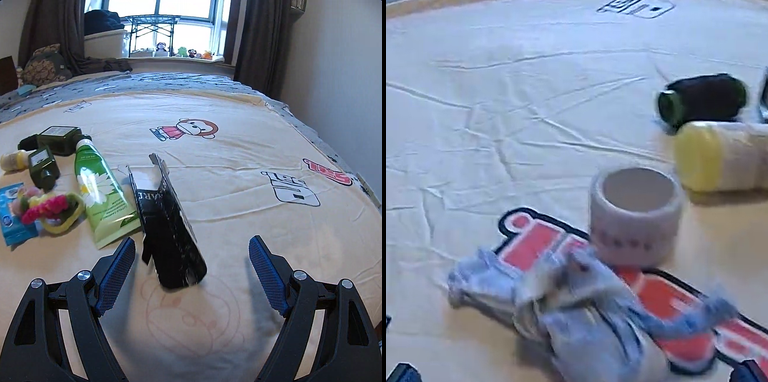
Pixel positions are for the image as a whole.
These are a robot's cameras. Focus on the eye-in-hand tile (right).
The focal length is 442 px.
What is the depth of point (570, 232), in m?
0.176
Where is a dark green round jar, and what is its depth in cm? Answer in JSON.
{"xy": [703, 96], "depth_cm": 21.7}
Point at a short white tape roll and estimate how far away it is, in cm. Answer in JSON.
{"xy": [637, 216], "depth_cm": 14.5}
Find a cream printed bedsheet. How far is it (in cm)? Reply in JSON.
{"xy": [434, 133], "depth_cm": 23.6}
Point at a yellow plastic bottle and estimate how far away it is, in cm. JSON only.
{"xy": [742, 154], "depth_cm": 17.4}
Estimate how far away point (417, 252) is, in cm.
17.0
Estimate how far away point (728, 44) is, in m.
0.331
